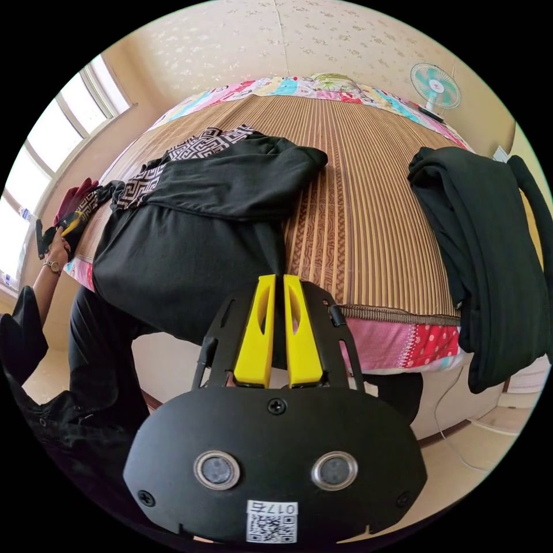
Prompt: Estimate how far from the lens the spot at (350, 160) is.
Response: 9.1 inches.

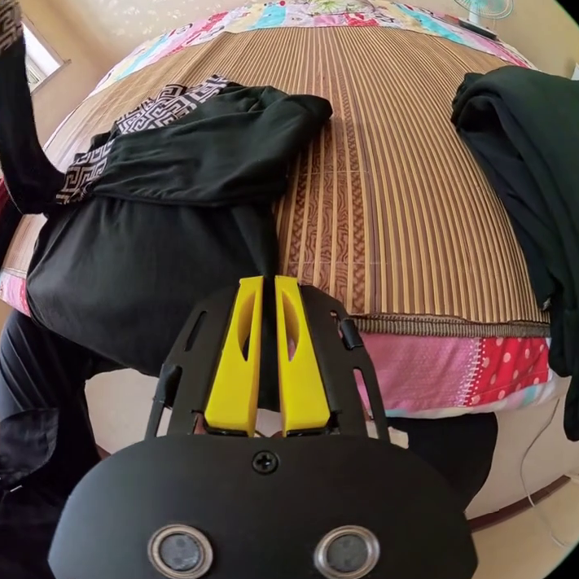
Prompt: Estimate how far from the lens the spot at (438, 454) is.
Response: 5.6 inches.

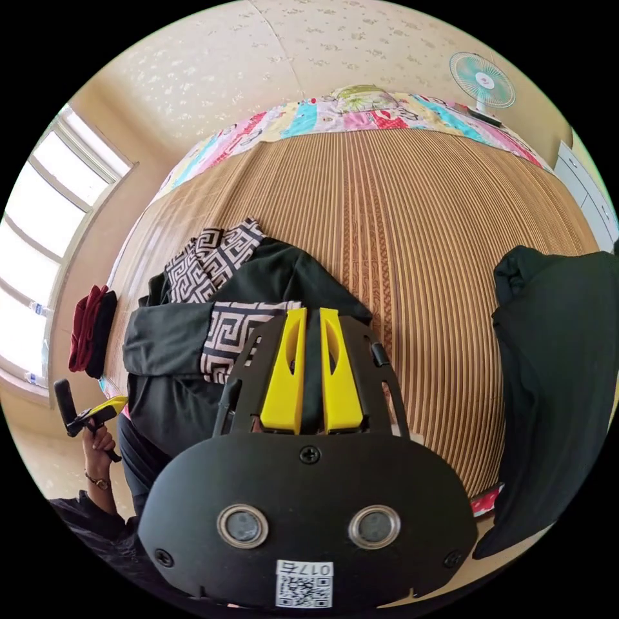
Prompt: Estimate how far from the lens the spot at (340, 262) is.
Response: 9.1 inches.

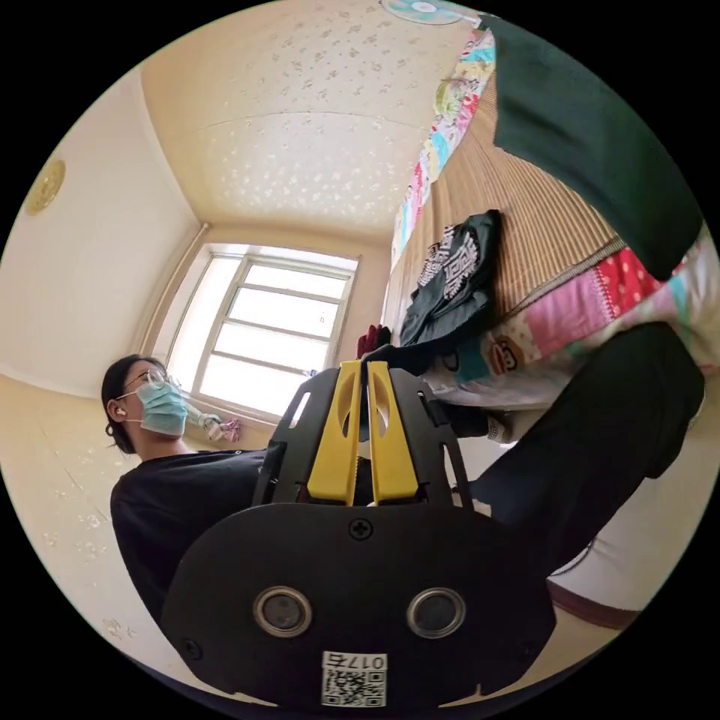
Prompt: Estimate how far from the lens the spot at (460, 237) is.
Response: 16.9 inches.

